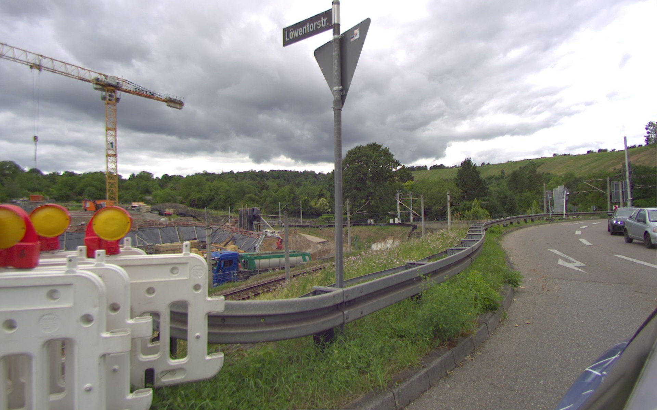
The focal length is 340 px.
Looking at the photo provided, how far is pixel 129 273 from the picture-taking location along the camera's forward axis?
39392mm

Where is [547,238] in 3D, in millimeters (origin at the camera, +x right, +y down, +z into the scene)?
(10242, 1660, 15575)

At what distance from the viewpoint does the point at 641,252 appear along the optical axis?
1098cm

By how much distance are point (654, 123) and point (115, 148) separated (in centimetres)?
10708

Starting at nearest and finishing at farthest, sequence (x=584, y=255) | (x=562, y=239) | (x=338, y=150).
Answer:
(x=338, y=150), (x=584, y=255), (x=562, y=239)

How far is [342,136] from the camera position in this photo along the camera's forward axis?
3.37 metres

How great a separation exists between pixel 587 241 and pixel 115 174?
73.5 m

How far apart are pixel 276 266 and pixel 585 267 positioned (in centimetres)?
2917

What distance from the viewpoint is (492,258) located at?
8.04 metres

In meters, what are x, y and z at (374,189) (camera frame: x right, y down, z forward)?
(11.78, -2.57, 78.82)

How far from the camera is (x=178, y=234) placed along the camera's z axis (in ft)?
232

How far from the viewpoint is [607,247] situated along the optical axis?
40.0 ft

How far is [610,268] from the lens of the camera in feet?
26.5

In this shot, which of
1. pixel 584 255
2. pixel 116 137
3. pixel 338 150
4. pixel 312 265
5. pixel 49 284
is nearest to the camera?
pixel 338 150

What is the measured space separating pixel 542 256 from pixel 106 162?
73.8 meters

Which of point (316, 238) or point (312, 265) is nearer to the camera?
point (312, 265)

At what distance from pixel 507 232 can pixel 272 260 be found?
22291 millimetres

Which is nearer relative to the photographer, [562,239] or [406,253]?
[406,253]

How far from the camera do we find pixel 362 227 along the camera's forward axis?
219 ft

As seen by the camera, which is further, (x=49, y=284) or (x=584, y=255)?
(x=49, y=284)

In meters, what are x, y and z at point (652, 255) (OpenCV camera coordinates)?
(9.97, 1.59, 10.32)

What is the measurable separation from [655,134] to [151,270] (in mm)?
93869

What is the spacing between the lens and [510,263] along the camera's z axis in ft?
25.1
